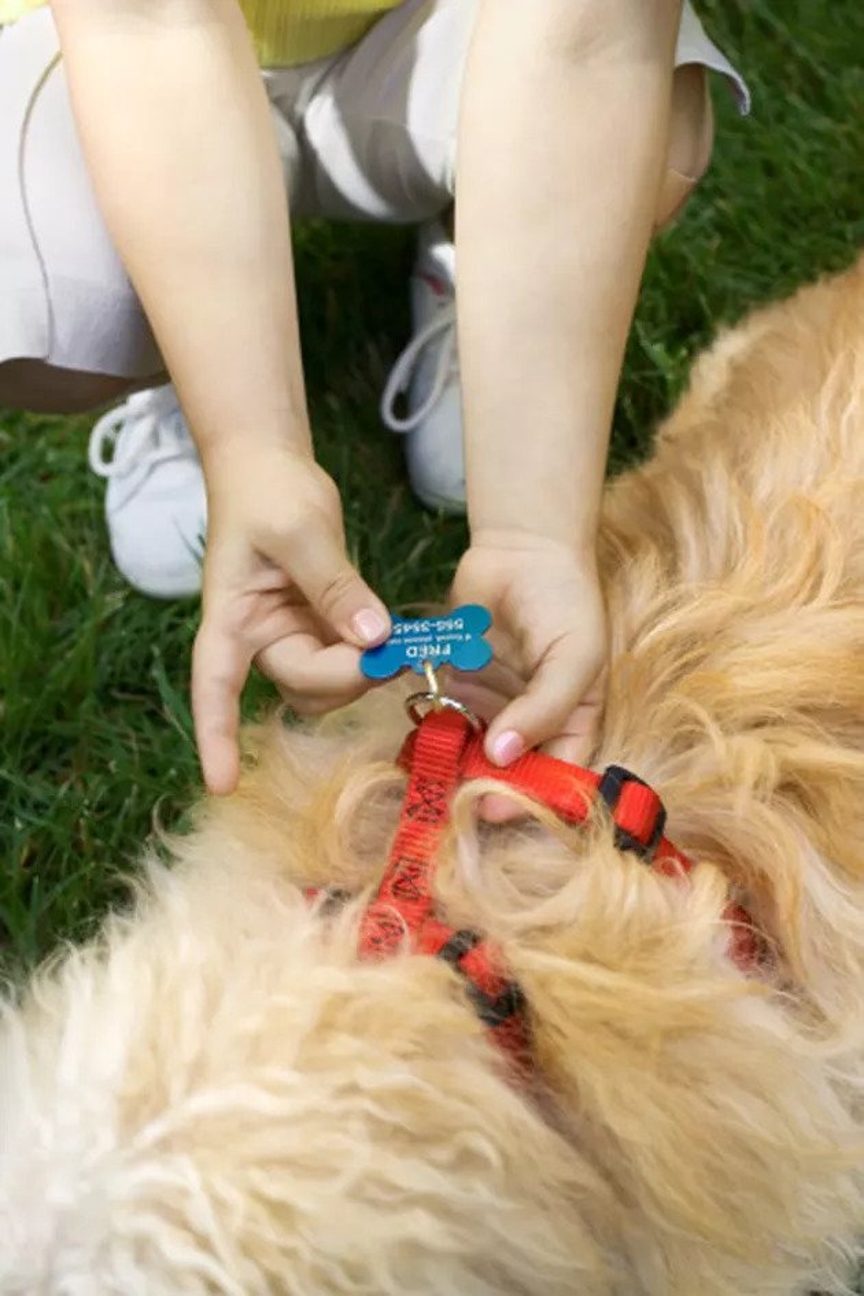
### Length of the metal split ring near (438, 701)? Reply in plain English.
In the real world, the longest dimension of the metal split ring near (438, 701) is about 0.022 m.

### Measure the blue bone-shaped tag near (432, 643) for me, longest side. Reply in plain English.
At full length, the blue bone-shaped tag near (432, 643) measures close to 0.039 m.

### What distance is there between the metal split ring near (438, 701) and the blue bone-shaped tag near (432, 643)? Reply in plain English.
The metal split ring near (438, 701) and the blue bone-shaped tag near (432, 643) sit about 0.017 m from each other.

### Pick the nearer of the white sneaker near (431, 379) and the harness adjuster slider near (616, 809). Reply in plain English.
Checking the white sneaker near (431, 379) against the harness adjuster slider near (616, 809), the one with less depth is the harness adjuster slider.

